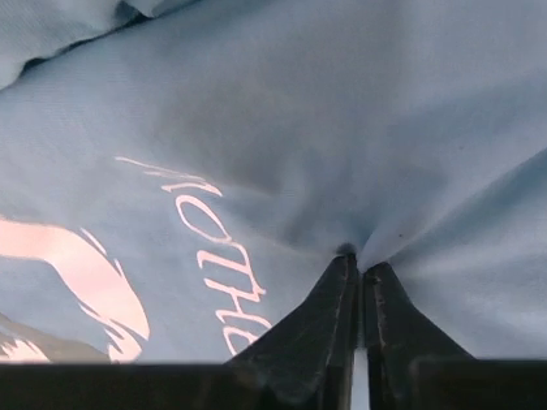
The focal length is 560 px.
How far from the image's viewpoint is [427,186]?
0.381 feet

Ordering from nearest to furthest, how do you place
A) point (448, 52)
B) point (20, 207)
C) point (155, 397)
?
1. point (155, 397)
2. point (448, 52)
3. point (20, 207)

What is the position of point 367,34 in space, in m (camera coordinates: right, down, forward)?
(0.017, -0.031, 0.101)

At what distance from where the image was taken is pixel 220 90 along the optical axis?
110 millimetres

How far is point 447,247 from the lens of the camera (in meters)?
0.125

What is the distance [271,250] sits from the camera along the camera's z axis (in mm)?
136

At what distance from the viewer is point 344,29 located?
0.100 m

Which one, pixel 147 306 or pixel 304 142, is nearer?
pixel 304 142

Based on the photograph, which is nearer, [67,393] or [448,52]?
[67,393]

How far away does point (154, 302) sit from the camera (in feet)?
0.522

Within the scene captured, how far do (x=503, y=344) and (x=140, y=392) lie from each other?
0.419 ft

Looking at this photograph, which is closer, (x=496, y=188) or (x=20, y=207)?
(x=496, y=188)

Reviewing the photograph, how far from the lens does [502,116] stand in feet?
0.344

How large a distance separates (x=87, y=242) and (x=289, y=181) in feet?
0.189

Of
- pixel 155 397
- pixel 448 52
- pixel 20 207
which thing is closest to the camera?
pixel 155 397

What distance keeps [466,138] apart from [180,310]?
91 millimetres

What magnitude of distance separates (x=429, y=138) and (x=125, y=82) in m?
0.059

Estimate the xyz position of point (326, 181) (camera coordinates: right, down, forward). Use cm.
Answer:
(1.2, -0.5, 12.1)

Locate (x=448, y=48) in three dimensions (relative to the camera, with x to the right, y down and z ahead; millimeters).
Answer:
(32, -29, 99)

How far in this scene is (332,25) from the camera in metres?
0.100

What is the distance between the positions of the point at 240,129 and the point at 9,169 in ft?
0.176

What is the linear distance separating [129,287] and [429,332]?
0.299ft

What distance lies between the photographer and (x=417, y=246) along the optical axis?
0.127 m
